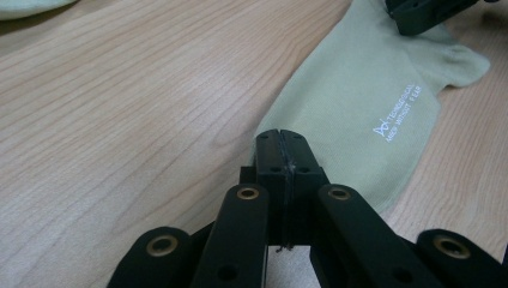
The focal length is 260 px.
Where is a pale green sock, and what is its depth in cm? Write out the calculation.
Pixel: (357, 101)
Edges: (312, 53), (428, 136)
Apparent size = √((428 - 312)² + (136 - 53)²) = 143 px
Physical size ≈ 7.6 cm
Distance = focal length × physical size / apparent size = 260 × 7.6 / 143 = 13.8 cm
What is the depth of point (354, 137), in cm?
12.8
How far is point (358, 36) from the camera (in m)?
0.163
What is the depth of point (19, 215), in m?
0.090
